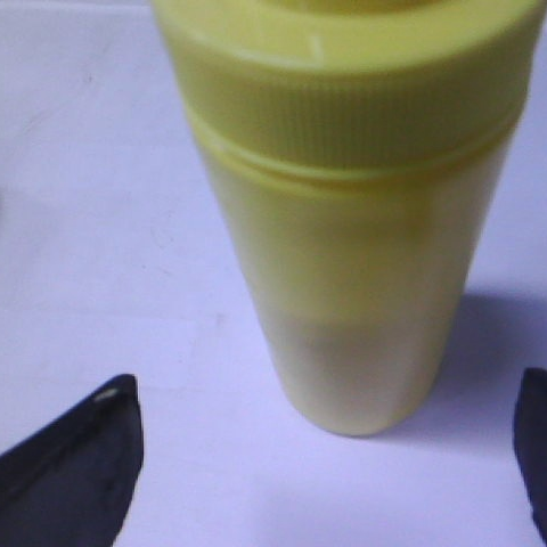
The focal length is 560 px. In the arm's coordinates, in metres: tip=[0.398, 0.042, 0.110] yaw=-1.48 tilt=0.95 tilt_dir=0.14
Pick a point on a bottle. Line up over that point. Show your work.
Bottle: at (353, 122)
Going straight down, the gripper lands at: (368, 511)
Offset right in the image: about 0.007 m, after correcting for the viewing angle (in raw pixels, the point is left of the landing spot)
Offset up in the image: about 0.030 m
Image right, in the arm's axes = (cos(yaw), sin(yaw)) = (cos(-1.48), sin(-1.48)) = (0.091, -0.996)
Image up, in the arm's axes = (-sin(yaw), cos(yaw)) = (0.996, 0.091)
Move = offset right * image right + offset up * image up = 0.007 * (0.091, -0.996) + 0.030 * (0.996, 0.091) = (0.031, -0.004) m
Target = tip + move = (0.398, 0.042) + (0.031, -0.004) = (0.429, 0.038) m
Length of the move = sqrt(0.031^2 + (-0.004)^2) = 0.031 m
Lined up before the move (within 0.02 m)? 0.031 >= 0.02, so no
